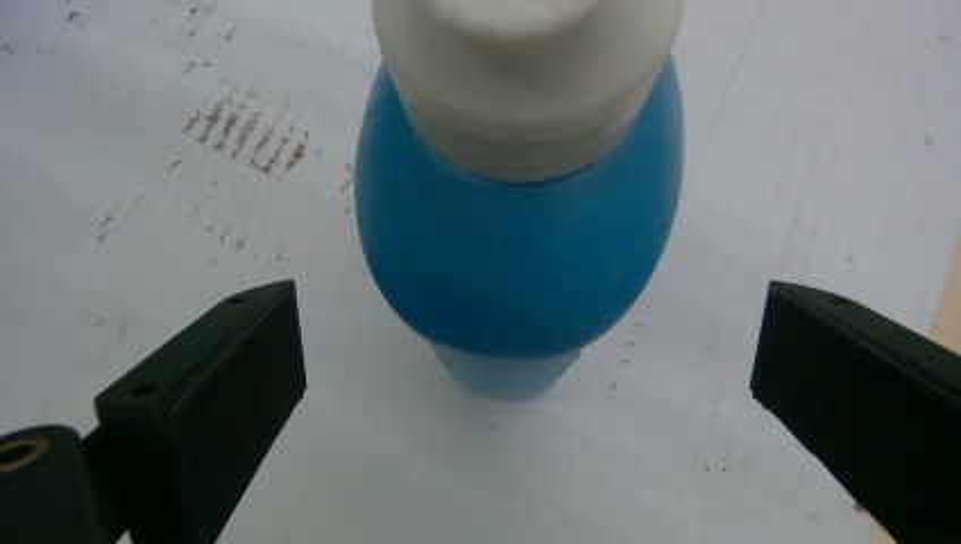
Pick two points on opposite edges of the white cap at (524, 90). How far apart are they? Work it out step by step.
True size ≈ 2.5 cm
Edges: (400, 90), (647, 90)
Apparent size = 647 - 400 = 247 px
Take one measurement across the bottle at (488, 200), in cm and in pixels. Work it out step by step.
True size ≈ 4.9 cm
Edges: (356, 200), (676, 200)
Apparent size = 676 - 356 = 320 px
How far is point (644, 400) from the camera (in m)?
0.218
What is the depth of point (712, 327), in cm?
22.5
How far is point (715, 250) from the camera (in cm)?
23.5
